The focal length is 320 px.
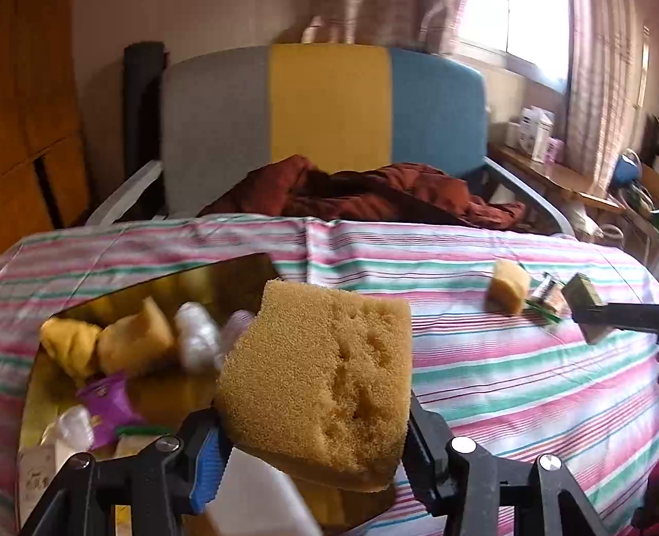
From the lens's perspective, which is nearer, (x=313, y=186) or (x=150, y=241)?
(x=150, y=241)

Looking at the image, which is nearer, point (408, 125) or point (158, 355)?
point (158, 355)

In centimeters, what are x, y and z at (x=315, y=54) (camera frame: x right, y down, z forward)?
(-3.5, -69.4, 85.0)

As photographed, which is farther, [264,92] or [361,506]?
[264,92]

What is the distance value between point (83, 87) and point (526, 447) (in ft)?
5.671

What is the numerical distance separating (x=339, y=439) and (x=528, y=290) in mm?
442

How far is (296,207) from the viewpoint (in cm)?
61.0

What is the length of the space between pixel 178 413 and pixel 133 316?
0.351ft

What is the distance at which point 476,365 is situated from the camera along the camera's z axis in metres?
0.291

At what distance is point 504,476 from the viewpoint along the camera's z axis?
0.060 metres

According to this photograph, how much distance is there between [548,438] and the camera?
0.213 meters

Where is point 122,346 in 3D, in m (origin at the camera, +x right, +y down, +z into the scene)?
(-0.190, 0.068, 0.237)

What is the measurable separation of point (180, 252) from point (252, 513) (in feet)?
1.250

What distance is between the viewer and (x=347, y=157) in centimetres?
97.7

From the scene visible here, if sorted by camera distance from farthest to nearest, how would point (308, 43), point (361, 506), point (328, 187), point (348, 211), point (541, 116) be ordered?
point (541, 116)
point (308, 43)
point (328, 187)
point (348, 211)
point (361, 506)

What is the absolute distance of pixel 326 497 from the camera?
0.610 feet

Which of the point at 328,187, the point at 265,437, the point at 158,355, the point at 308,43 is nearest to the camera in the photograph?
the point at 265,437

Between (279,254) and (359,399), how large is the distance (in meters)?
0.355

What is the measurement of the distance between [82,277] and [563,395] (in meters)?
0.675

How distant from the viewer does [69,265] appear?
414mm

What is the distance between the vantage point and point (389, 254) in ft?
1.466

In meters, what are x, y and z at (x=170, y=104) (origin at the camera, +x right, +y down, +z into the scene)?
(-0.515, -0.561, 0.852)

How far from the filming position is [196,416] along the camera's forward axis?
82 millimetres
